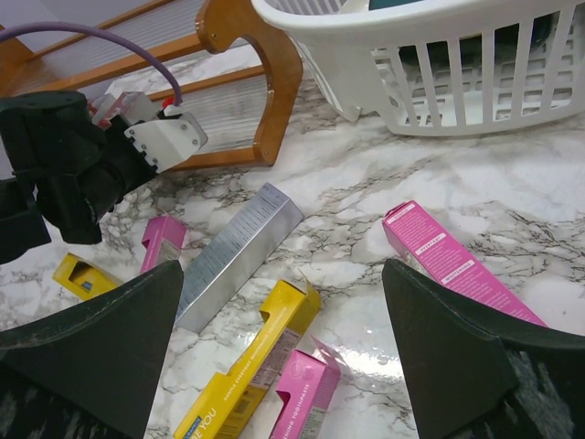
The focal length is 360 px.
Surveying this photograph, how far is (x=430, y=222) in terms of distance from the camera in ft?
0.942

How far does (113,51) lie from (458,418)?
1.786 feet

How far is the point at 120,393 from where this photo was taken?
3.82 inches

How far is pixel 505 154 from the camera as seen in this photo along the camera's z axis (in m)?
0.329

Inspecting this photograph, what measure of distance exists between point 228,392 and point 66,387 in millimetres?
239

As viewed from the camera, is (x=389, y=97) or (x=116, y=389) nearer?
(x=116, y=389)

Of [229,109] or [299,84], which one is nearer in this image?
[299,84]

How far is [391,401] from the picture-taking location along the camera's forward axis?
10.61 inches

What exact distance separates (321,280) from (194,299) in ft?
0.412

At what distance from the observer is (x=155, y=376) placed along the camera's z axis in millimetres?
121

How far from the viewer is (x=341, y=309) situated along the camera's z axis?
32.3 cm

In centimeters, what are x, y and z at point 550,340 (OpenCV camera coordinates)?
(4.7, 2.2, 6.5)

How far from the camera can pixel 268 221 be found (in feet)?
1.186

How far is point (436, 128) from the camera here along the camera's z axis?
1.127 ft

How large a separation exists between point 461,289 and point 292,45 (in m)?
0.389

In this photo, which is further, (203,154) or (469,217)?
(203,154)

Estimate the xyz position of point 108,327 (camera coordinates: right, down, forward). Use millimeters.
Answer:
(-48, 27, 91)
